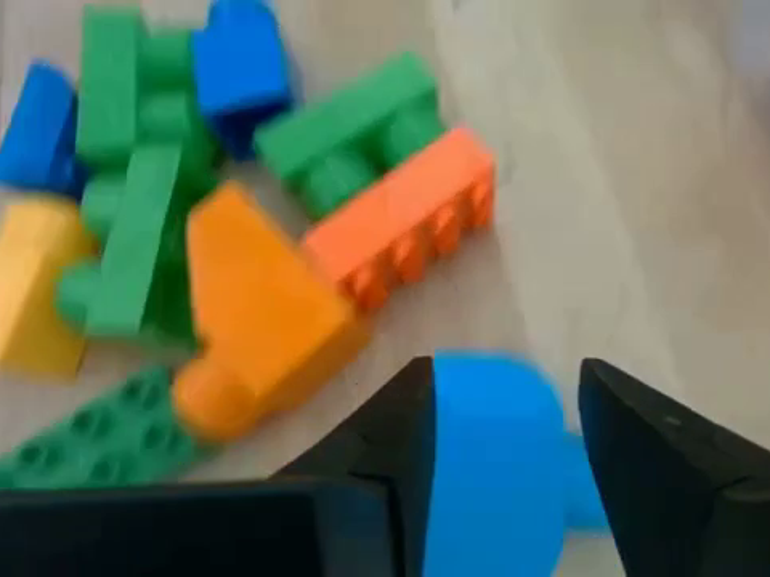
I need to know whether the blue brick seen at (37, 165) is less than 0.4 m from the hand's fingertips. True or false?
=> True.
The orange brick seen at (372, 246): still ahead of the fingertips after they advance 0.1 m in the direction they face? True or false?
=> False.
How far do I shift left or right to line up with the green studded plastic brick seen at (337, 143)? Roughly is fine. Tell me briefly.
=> Maybe 0.05 m left.
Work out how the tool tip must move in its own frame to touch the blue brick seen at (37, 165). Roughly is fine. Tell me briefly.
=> You'd move 0.15 m left, 0.04 m up and 0.07 m forward.
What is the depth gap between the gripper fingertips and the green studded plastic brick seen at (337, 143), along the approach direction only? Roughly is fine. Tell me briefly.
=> About 0.08 m along the axis.
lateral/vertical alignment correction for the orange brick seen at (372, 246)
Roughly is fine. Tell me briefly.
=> It needs 0.04 m left and 0.01 m up.
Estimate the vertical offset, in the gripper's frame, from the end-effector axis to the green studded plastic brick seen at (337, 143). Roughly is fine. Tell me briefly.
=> Approximately 0.04 m up.
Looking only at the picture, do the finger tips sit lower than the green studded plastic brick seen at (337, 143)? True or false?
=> True.
